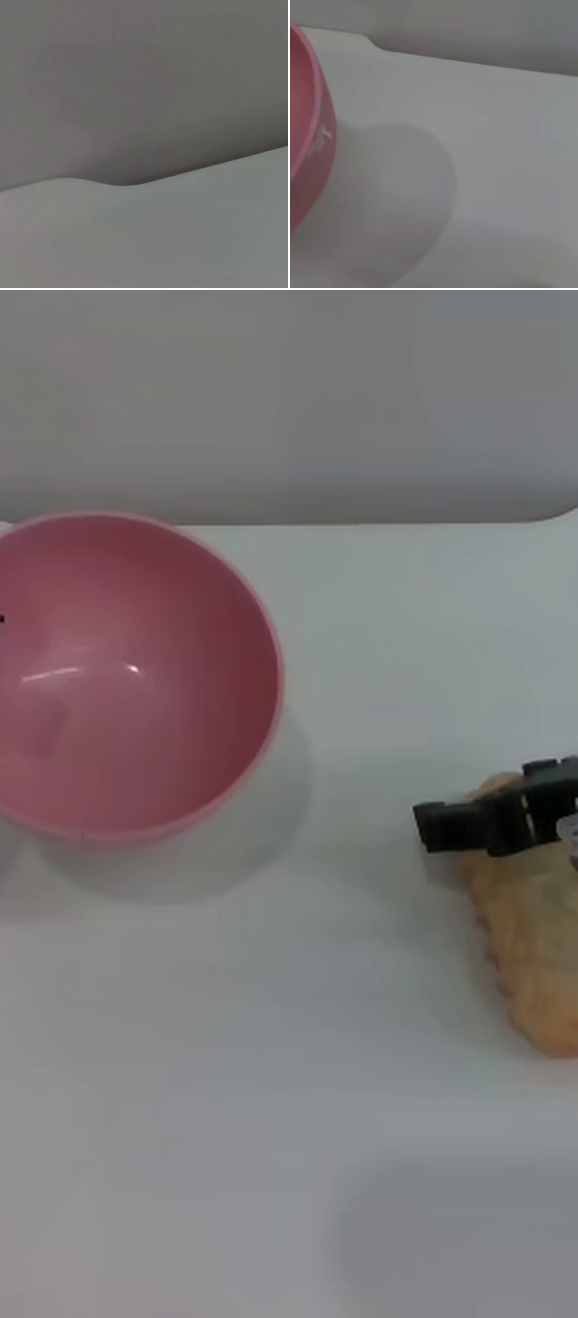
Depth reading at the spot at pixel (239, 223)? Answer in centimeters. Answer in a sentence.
The distance from the camera to the spot at pixel (239, 223) is 37.8 centimeters.
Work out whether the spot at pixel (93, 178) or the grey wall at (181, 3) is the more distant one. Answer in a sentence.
Ranking the spot at pixel (93, 178) and the grey wall at (181, 3) by depth, the farther comes out as the spot at pixel (93, 178).
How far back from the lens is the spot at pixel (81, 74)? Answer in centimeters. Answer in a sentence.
The spot at pixel (81, 74) sits 35.3 centimeters from the camera.
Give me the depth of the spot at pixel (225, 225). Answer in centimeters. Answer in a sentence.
The spot at pixel (225, 225) has a depth from the camera of 37.8 centimeters.
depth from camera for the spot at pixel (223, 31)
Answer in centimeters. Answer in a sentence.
In this image, the depth of the spot at pixel (223, 31) is roughly 35.8 centimeters.
